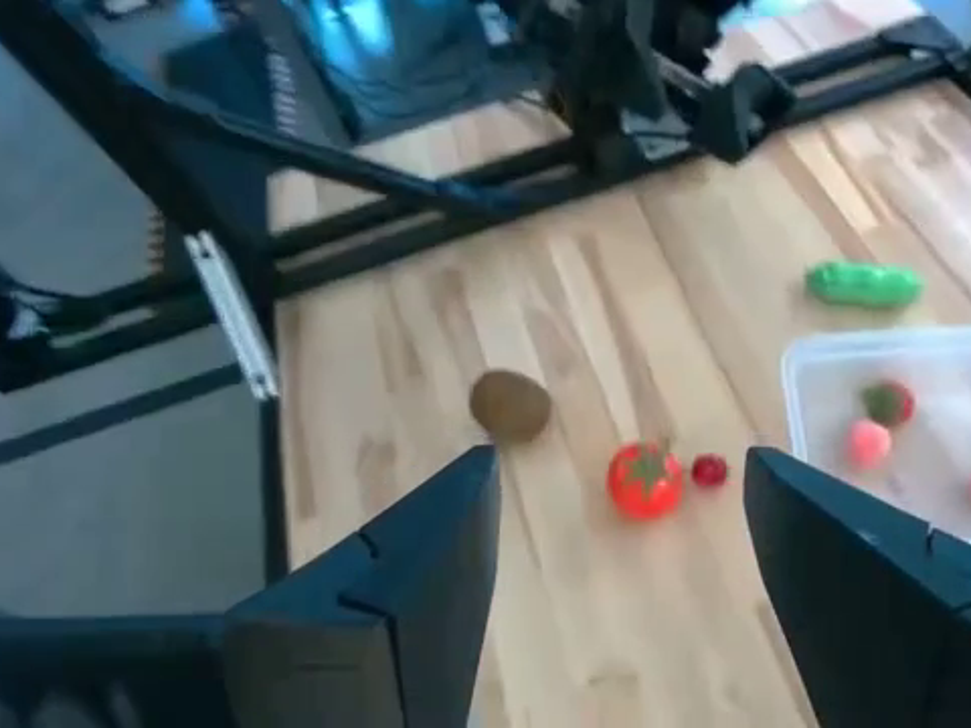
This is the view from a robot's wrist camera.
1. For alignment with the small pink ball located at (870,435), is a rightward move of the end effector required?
Yes.
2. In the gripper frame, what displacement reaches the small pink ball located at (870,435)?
Right 7.7 in / down 6.2 in / forward 12.6 in.
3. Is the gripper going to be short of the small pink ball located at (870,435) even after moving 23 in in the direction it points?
No.
